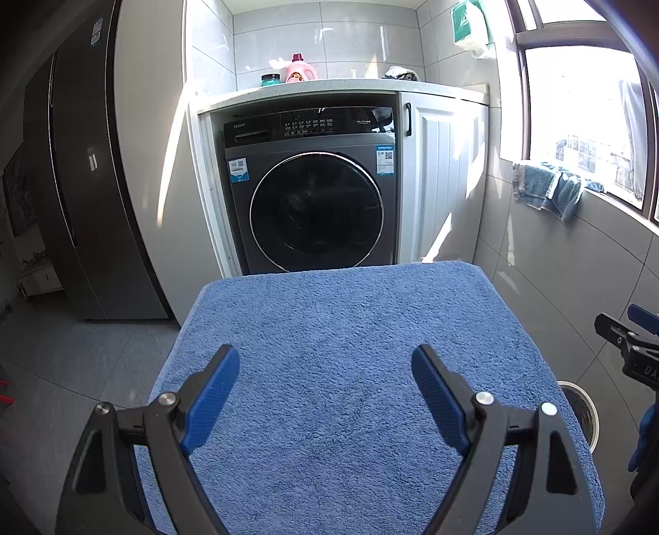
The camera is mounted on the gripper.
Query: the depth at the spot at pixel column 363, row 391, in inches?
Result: ~11.1 inches
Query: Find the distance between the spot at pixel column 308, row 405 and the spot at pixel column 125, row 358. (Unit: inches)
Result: ~47.0 inches
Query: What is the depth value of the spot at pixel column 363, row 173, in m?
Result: ~0.801 metres
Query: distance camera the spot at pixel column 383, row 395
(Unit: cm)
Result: ~27.6 centimetres
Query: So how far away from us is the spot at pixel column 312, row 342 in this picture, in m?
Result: ~0.358 metres
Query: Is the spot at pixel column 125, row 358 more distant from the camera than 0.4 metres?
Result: yes
